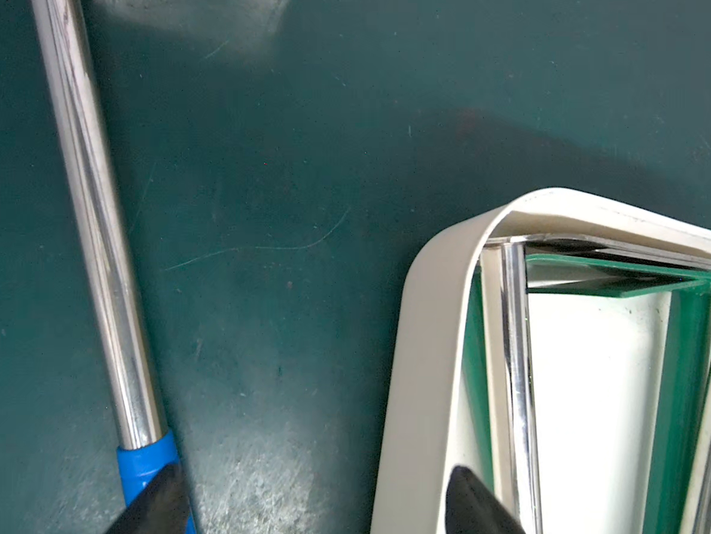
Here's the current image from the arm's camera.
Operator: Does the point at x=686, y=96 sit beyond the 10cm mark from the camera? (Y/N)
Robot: Y
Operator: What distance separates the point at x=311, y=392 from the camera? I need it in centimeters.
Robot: 22.1cm
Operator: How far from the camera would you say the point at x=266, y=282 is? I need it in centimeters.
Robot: 21.6cm
